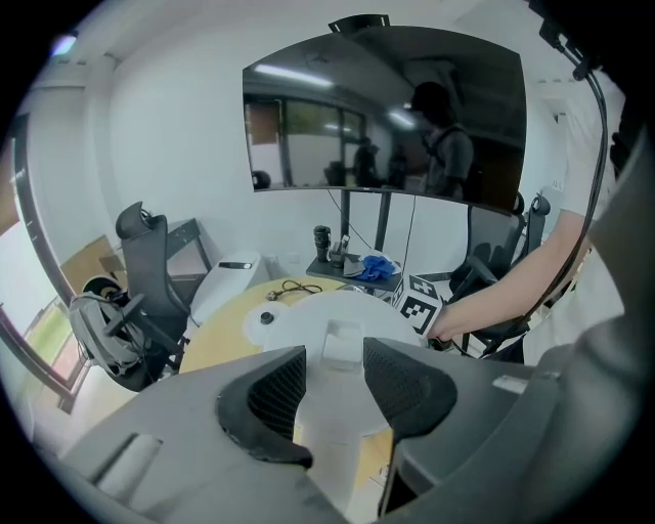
Could you check if point (440,145) is closer to the camera than 95 cm? yep
Depth estimate for point (425,207), please. Close to 105.5 cm.
Which has more distance from the camera: point (326,216) or point (282,281)? Point (326,216) is further.
Need the farther of point (280,210) and point (298,253) from the camera. The farther one is point (298,253).
Where along the depth axis is point (440,206), counting from the camera? Looks like 104.9 cm.
Straight-line distance, point (298,253) to point (326,216)? I get 37.7 cm.
Estimate the distance that separates point (282,281) and point (280,210). About 67.4 cm apart.
